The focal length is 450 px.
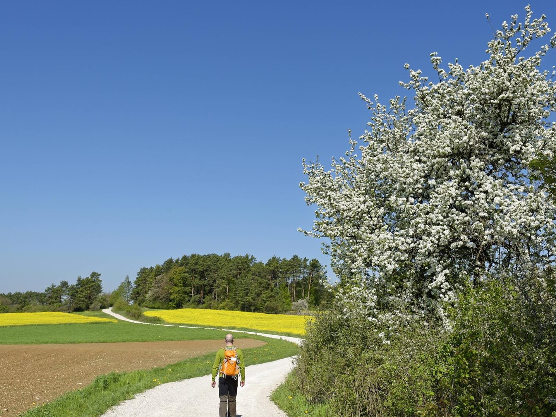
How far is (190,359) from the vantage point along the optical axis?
26814 millimetres

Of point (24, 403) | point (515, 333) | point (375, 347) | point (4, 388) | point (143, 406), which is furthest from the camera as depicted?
point (4, 388)

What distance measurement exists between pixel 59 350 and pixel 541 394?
38.0m

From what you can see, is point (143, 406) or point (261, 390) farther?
point (261, 390)

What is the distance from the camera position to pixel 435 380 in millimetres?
6948

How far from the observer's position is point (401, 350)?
27.2 feet

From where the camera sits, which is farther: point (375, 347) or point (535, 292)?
point (375, 347)

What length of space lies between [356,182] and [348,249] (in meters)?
3.26

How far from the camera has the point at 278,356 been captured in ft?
95.1

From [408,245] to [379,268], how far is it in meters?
1.61

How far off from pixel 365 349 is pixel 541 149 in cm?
757

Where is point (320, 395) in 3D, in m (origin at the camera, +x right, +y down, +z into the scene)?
(1.16, 5.11, 12.30)

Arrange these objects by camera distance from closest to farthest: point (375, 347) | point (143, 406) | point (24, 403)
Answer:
point (375, 347)
point (143, 406)
point (24, 403)

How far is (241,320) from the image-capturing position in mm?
71272

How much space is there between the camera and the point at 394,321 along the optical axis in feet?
42.9

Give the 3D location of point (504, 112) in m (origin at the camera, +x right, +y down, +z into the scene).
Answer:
(7.21, -3.05, 13.95)

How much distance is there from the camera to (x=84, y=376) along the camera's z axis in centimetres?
2100

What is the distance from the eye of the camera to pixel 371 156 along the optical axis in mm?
18522

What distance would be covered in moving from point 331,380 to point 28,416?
24.0ft

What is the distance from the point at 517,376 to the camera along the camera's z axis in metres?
5.08

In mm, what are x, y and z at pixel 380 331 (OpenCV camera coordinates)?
(2884, 3456, 12515)

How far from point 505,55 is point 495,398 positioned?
12321 millimetres

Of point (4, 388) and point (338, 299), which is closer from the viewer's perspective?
point (338, 299)
